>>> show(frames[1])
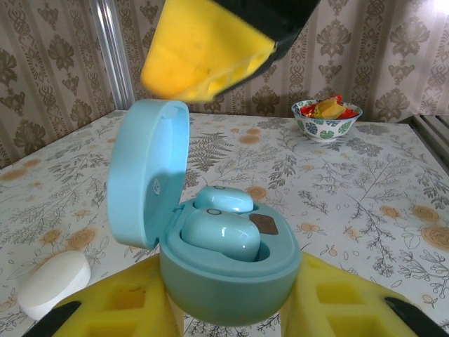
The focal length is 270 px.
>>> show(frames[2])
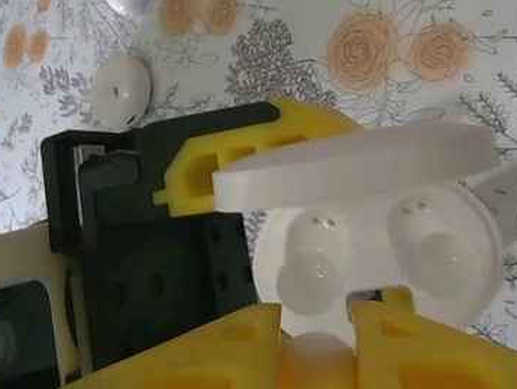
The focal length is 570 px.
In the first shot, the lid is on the left.
